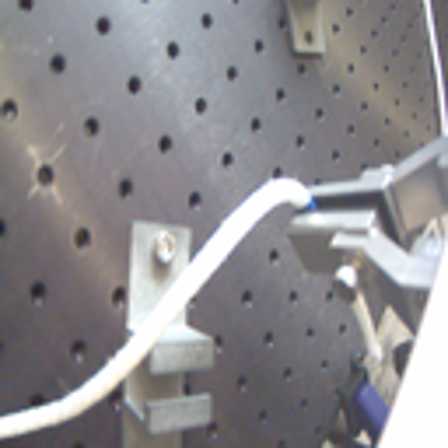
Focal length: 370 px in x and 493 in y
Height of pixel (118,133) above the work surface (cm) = 0.0
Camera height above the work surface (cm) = 14.9
